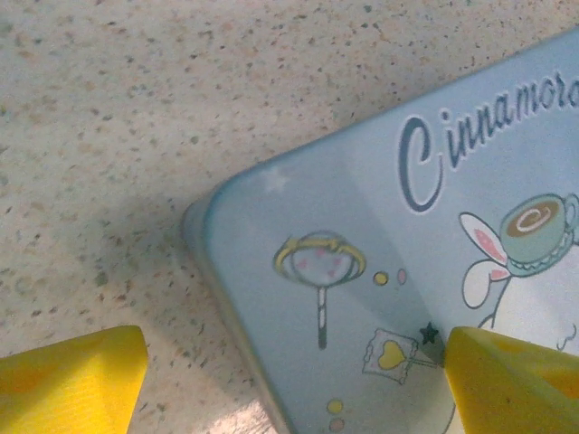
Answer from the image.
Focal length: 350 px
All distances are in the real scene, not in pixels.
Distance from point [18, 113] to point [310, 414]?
5.2 in
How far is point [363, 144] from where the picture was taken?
3.3 in
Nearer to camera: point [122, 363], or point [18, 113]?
point [122, 363]
